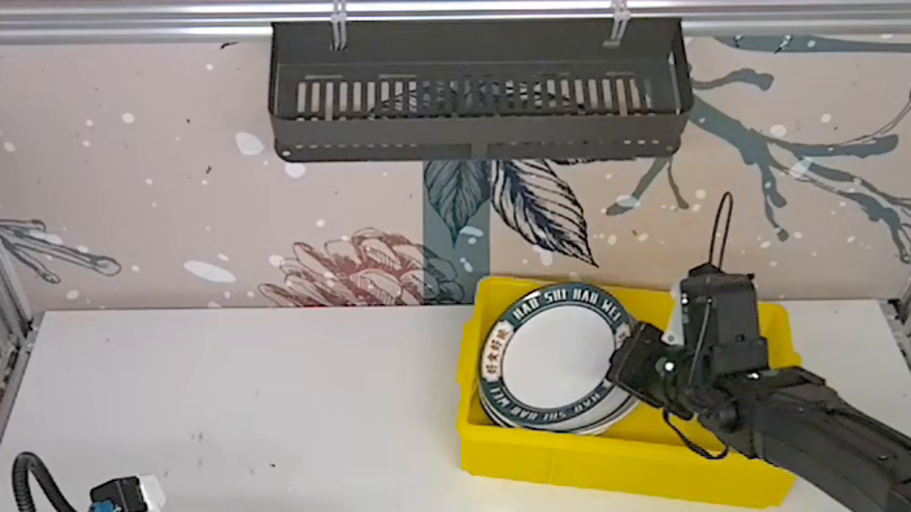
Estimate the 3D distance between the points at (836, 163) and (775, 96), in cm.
13.0
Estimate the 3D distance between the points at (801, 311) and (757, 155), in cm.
23.6
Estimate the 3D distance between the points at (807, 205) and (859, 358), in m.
0.207
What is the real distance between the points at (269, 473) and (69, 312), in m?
0.406
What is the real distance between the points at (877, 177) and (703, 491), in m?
0.444
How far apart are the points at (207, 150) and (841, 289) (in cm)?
84.9
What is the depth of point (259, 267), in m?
1.243
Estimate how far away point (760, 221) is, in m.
1.197
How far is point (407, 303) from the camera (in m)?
1.291
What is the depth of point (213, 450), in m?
1.108
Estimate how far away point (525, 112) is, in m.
1.093
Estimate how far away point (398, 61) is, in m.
0.952
